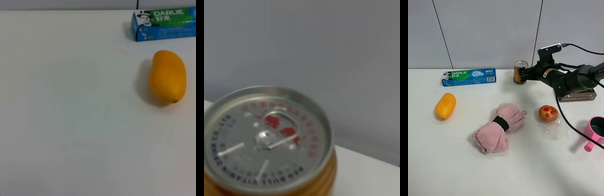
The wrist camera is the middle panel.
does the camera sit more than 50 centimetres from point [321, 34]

nope

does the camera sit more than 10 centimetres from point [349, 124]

yep

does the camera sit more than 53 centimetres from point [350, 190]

nope

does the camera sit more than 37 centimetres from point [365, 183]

nope

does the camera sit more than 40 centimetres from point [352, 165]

nope

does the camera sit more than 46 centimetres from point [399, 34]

nope

